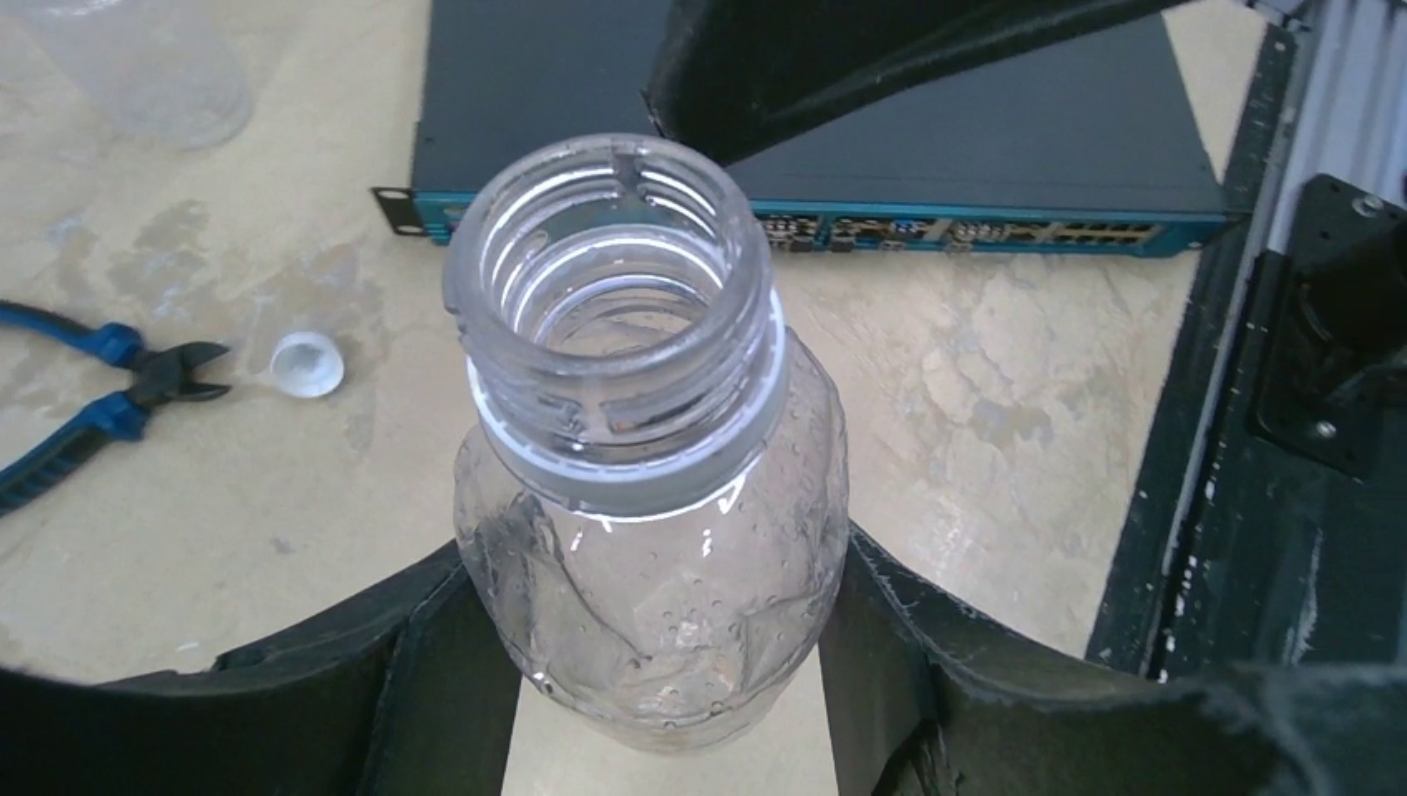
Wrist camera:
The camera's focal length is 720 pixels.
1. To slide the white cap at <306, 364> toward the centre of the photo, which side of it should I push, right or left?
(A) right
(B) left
B
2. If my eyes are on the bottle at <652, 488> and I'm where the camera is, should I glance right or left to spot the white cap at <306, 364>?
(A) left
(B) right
A
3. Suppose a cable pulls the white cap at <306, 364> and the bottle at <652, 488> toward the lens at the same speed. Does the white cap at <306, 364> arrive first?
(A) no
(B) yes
A
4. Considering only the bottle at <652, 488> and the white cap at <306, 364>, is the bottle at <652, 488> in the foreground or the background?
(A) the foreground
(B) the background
A
